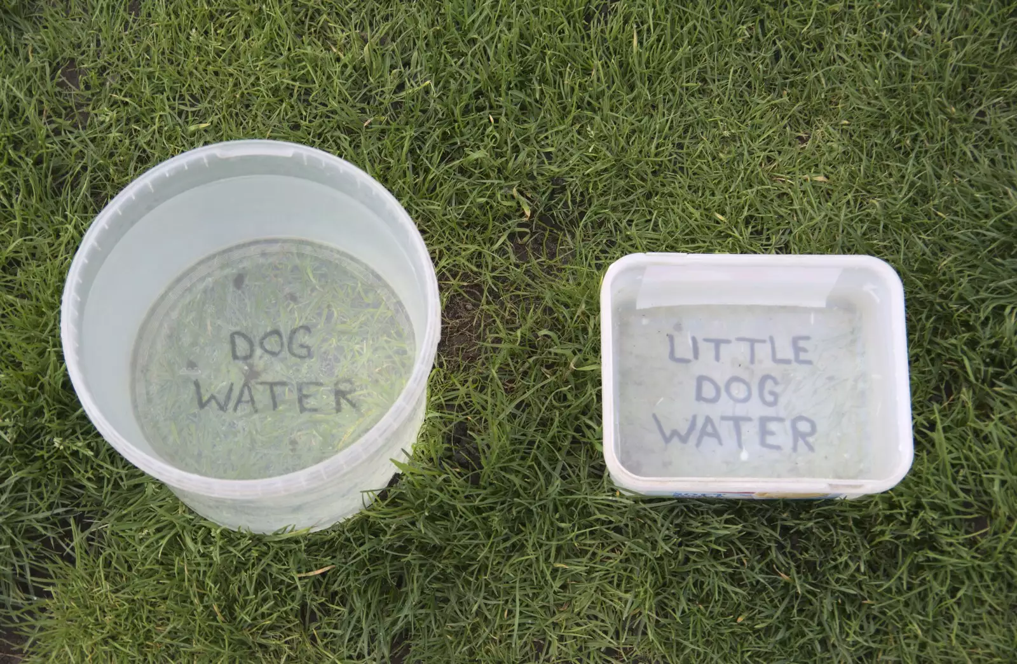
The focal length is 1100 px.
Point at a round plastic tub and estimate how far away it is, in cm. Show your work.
Pixel: (253, 333)
Edge pixels: (174, 159), (345, 516)
Size in the image = √((345 - 174)² + (516 - 159)²) = 396 px
Physical size ≈ 27.0 cm
Depth = focal length · physical size / size in the image = 1100 · 27.0 / 396 = 75.0 cm
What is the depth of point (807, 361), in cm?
76.9
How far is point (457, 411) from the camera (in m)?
0.768
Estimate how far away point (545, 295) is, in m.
0.784
